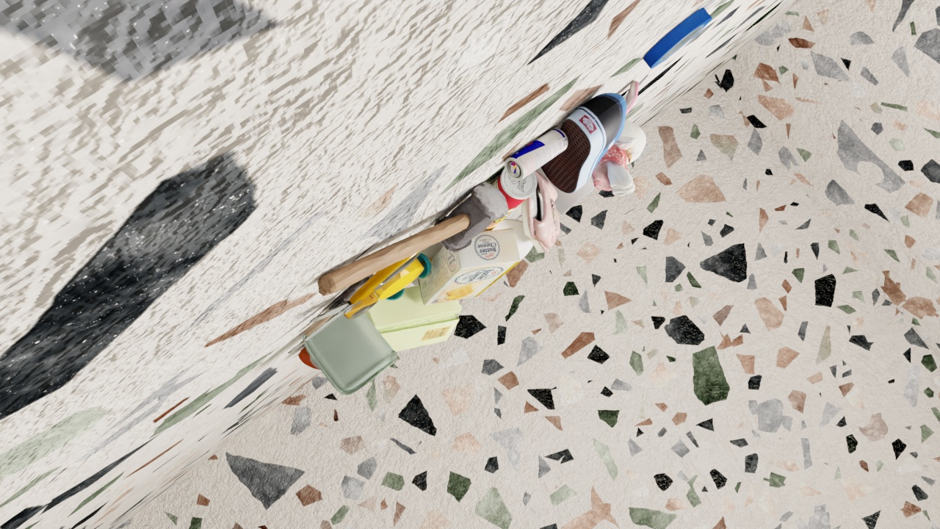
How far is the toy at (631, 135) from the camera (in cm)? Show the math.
Opposite edges: (637, 82), (610, 193)
True span across the line of sight ≈ 17.8 cm
Span in the image = √((637 − 610)² + (193 − 82)²) = 114 px
Focal length ≈ 670 px
Distance = focal length × true span ÷ span in the image = 670 × 17.8 ÷ 114 = 104.6 cm
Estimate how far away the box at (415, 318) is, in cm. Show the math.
Opposite edges: (384, 338), (459, 301)
True span across the line of sight ≈ 14.6 cm
Span in the image = √((459 − 384)² + (338 − 301)²) = 84 px
Distance = focal length × true span ÷ span in the image = 670 × 14.6 ÷ 84 = 116.5 cm
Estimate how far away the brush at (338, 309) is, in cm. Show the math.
Opposite edges: (303, 337), (372, 275)
True span across the line of sight ≈ 13.0 cm
Span in the image = √((372 − 303)² + (337 − 275)²) = 93 px
Distance = focal length × true span ÷ span in the image = 670 × 13.0 ÷ 93 = 93.7 cm
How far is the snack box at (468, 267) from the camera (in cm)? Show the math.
Opposite edges: (419, 286), (531, 242)
True span across the line of sight ≈ 19.7 cm
Span in the image = √((531 − 419)² + (286 − 242)²) = 120 px
Distance = focal length × true span ÷ span in the image = 670 × 19.7 ÷ 120 = 110.0 cm
